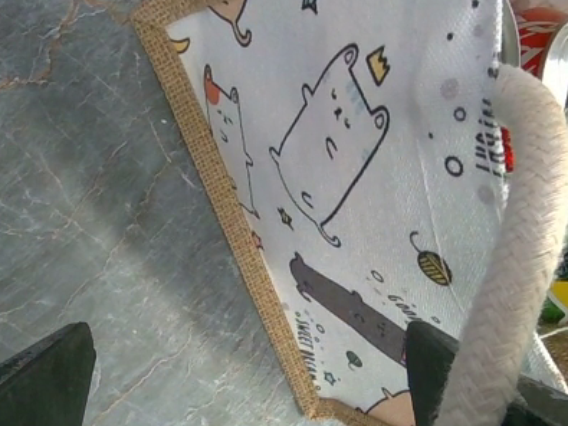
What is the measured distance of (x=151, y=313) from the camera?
24.4cm

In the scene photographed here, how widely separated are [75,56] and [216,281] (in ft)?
0.37

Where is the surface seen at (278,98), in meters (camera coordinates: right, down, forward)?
(-0.002, -0.038, 0.191)

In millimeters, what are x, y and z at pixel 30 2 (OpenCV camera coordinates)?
(-95, -79, 212)

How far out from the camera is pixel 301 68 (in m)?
0.17

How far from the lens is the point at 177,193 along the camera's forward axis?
249 millimetres

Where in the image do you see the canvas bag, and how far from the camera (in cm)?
[361,174], 16.8 cm

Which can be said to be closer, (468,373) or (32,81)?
(468,373)

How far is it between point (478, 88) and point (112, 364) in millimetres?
185

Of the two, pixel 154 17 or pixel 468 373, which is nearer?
pixel 468 373

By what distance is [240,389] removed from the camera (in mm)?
272

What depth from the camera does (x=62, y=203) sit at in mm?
221

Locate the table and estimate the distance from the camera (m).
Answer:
[2, 131], 0.207 m

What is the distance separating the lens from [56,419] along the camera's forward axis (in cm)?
11.6

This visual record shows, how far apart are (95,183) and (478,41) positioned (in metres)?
0.16

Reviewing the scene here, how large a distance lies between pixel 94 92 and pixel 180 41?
4.0cm

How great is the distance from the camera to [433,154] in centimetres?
14.1

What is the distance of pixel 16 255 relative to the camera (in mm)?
212
